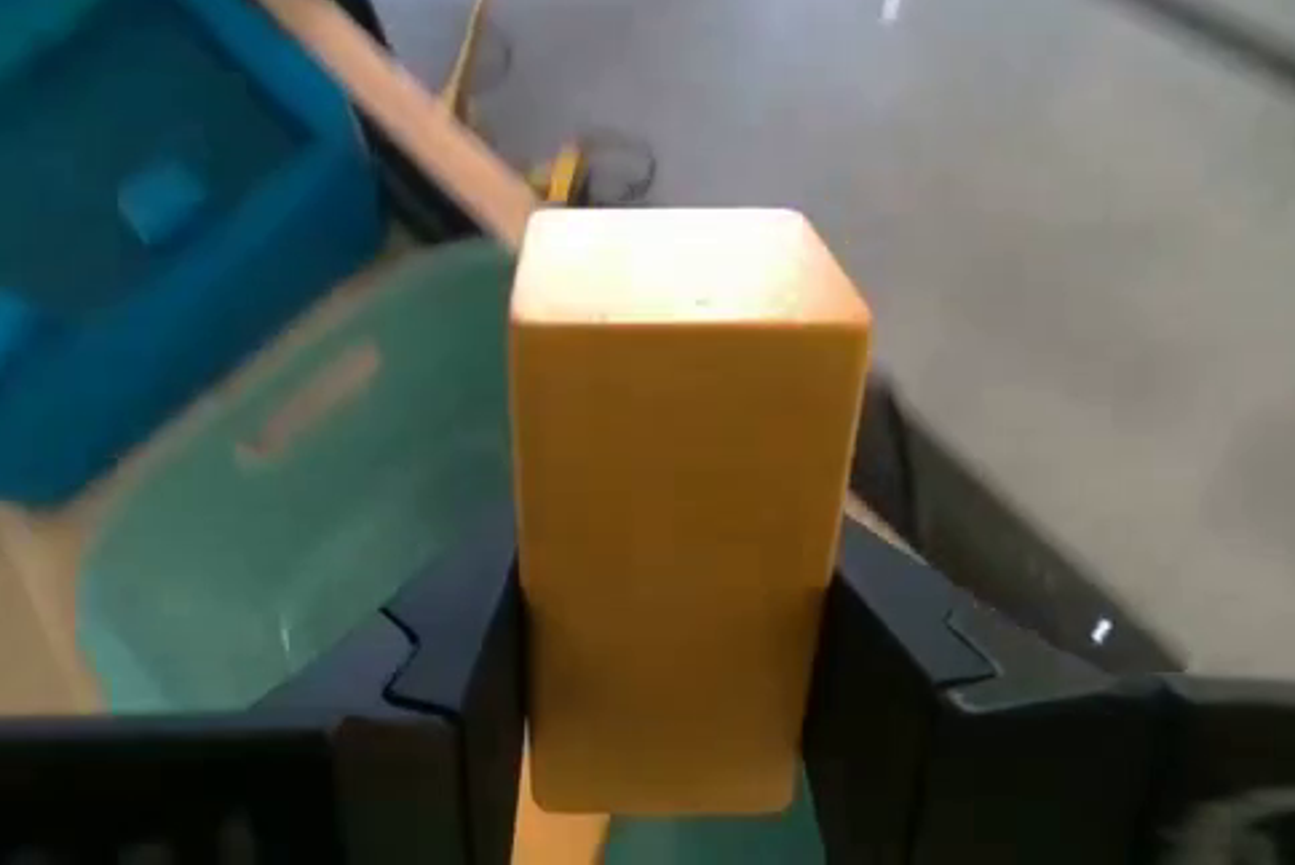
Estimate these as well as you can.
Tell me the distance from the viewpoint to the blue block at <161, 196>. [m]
0.325 m.
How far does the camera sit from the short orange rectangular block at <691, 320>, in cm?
7.0 cm.
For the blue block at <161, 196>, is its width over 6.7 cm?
No.
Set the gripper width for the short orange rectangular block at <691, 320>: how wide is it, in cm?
2.8 cm.
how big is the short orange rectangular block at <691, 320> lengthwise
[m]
0.064 m.
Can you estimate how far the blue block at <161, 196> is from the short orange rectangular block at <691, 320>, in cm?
30.9 cm.
